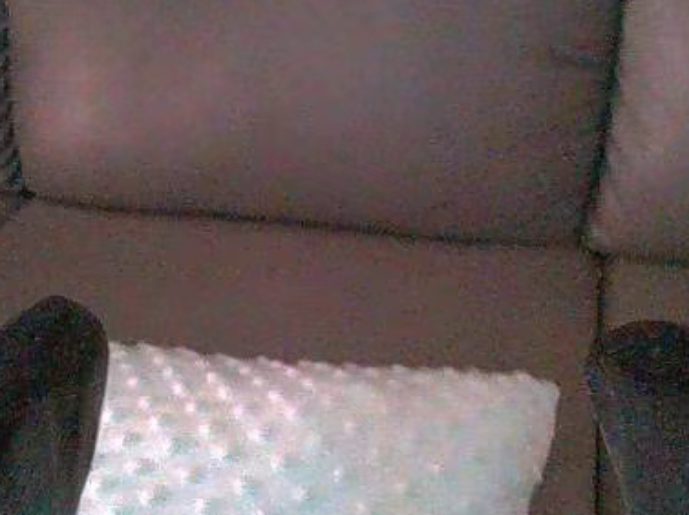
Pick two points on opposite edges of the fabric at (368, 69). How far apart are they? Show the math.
Physical size ≈ 51.6 cm
Edges: (14, 78), (611, 63)
Size in the image = sqrt((611 - 14)^2 + (78 - 63)^2) = 597 px
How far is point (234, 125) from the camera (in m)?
0.598
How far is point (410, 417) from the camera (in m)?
0.355
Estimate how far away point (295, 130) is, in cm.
58.5
